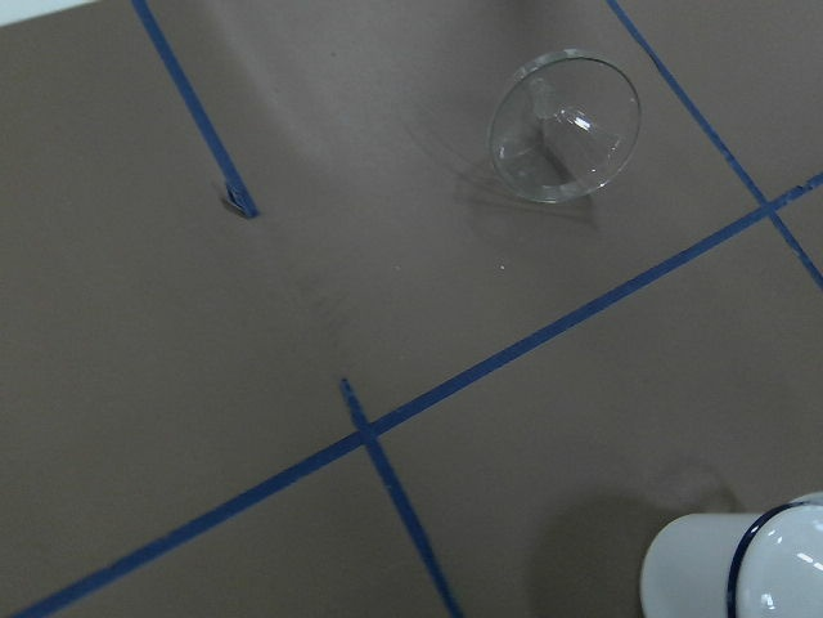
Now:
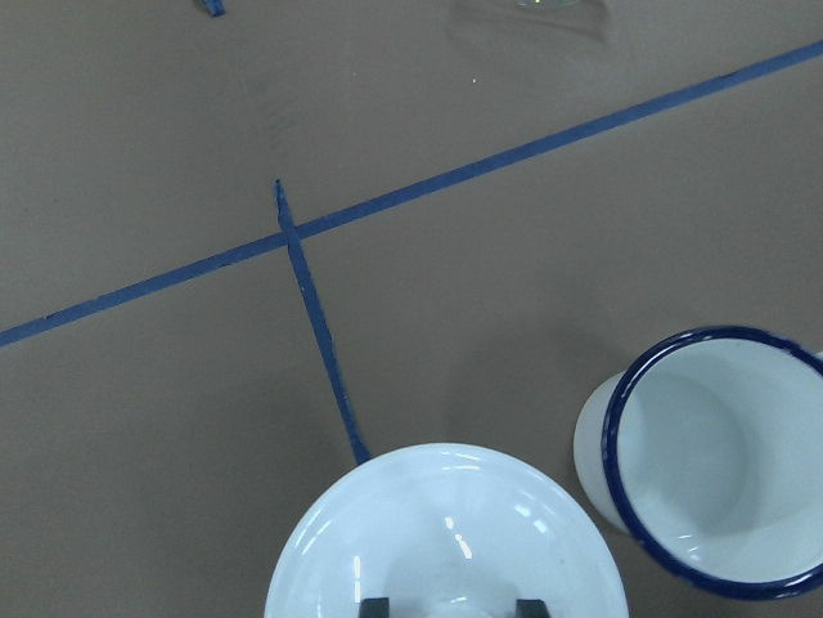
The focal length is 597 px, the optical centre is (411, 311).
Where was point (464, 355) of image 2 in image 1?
[549, 524]
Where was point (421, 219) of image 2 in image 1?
[484, 400]
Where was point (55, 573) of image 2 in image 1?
out of view
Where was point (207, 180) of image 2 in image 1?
[270, 387]
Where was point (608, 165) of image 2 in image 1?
[622, 332]
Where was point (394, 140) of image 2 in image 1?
[444, 328]
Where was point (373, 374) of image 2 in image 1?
[474, 559]
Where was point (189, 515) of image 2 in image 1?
out of view
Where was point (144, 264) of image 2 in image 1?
[218, 488]
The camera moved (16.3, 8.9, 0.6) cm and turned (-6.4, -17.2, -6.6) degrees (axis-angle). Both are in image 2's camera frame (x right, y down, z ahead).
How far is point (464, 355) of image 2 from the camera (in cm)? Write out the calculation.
Same point in image 1: (549, 524)
Lens distortion: small
Corrected for the turn = (549, 524) rotated by (6.4, 17.2, 6.6) degrees = (724, 497)
Parallax in x = 724 − 464 = 260 px
Pixels from centre = 724 − 411 = 313 px
Depth = (focal length × move right − pixels from centre × move ahead) ÷ parallax = (597 × 16.3 − 313 × 0.6) ÷ 260 = (9731.1 − 187.8) ÷ 260 = 9543.3 ÷ 260 = 36.7 cm
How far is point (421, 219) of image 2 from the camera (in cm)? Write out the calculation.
Same point in image 1: (484, 400)
Lens distortion: small
Corrected for the turn = (484, 400) rotated by (6.4, 17.2, 6.6) degrees = (669, 356)
Parallax in x = 669 − 421 = 248 px
Pixels from centre = 669 − 411 = 258 px
Depth = (focal length × move right − pixels from centre × move ahead) ÷ parallax = (597 × 16.3 − 258 × 0.6) ÷ 248 = (9731.1 − 154.8) ÷ 248 = 9576.3 ÷ 248 = 38.6 cm
